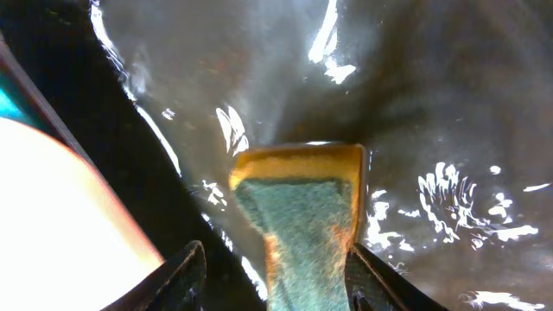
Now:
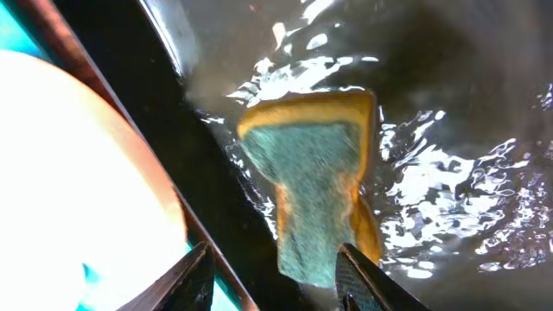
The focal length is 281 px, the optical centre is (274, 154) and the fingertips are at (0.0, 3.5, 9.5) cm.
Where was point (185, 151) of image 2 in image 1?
[163, 213]
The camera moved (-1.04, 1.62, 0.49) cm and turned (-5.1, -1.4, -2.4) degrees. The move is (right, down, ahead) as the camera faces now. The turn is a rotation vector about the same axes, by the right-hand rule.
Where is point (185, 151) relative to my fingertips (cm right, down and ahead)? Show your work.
Same point in image 1: (163, 213)
Lens distortion: small
Without the rotation = (163, 213) rotated by (5.1, 1.4, 2.4) degrees = (171, 182)
Parallax in y = 182 - 151 = 31 px
Pixels from centre = 182 - 154 = 28 px
Depth = (focal length * move down - pixels from centre * move ahead) / parallax = (281 * 1.62 - 28 * 0.49) / 31 = (455.22 - 13.72) / 31 = 441.5 / 31 = 14.2 cm
Right of the camera = (x - centre x) * depth / focal length = (185 - 274) * 14.2 / 281 = -4.5 cm
Down from the camera = (y - centre y) * depth / focal length = (151 - 154) * 14.2 / 281 = -0.2 cm
From the fingertips = (right, down, depth) - fingertips = (-4.5, -0.2, 14.2) - (0.0, 3.5, 9.5) = (-4.5, -3.7, 4.7) cm
Is that point where the fingertips would close? no
